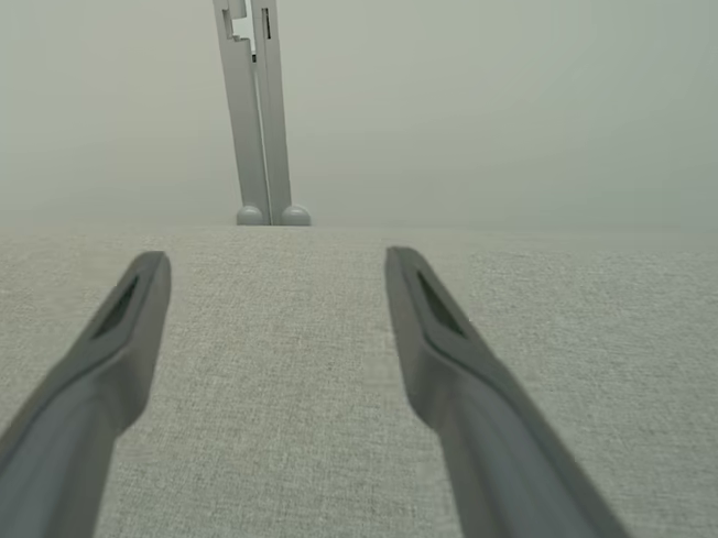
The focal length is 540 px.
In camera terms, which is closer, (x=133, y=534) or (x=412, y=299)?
(x=412, y=299)

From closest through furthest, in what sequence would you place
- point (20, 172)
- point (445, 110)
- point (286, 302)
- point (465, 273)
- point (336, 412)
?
point (336, 412) → point (286, 302) → point (465, 273) → point (445, 110) → point (20, 172)

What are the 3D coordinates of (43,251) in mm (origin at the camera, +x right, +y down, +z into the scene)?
(-250, -12, 397)

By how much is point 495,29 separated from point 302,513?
0.559m

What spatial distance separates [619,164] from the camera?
68.3 cm

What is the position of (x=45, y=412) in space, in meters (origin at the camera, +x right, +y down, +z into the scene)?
(-0.041, 0.019, 0.067)

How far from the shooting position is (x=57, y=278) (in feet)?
1.169

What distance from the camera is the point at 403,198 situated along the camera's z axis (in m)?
0.729

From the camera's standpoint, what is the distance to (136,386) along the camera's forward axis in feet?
0.267

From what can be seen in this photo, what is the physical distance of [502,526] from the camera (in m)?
0.067

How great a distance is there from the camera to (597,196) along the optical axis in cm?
70.6

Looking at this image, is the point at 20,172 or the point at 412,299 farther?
the point at 20,172

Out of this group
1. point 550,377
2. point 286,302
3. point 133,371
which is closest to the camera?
point 133,371

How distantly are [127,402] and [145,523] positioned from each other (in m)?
0.160

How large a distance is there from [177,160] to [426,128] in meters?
0.337

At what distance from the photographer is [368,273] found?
366 millimetres

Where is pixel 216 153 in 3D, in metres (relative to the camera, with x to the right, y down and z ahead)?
(-0.192, -0.157, 0.714)

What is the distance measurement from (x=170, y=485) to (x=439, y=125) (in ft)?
1.805

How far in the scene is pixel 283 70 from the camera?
0.651 metres

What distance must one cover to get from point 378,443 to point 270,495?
0.051 m

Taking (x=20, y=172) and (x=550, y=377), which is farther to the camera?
(x=20, y=172)

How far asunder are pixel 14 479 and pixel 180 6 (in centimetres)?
67.8

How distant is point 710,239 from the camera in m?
0.406
